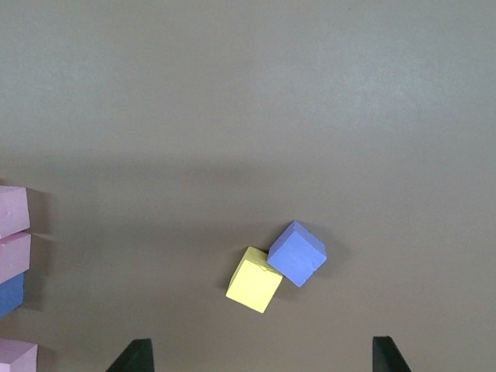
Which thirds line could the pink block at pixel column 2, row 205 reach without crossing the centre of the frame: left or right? left
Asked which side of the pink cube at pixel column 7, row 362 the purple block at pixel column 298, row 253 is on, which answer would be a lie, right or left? left
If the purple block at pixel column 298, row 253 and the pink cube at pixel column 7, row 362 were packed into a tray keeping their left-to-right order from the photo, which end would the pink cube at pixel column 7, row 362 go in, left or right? left
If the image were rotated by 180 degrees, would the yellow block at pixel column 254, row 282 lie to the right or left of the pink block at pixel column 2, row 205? left
